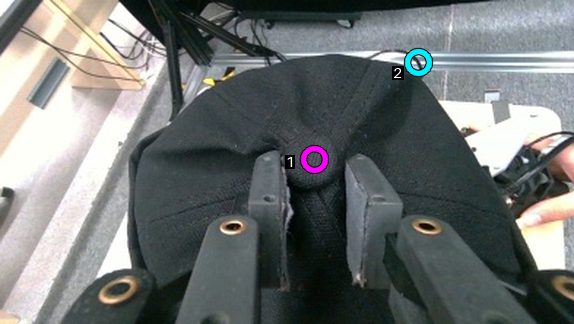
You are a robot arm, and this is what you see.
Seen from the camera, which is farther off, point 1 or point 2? point 2
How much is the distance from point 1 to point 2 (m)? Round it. 1.3 m
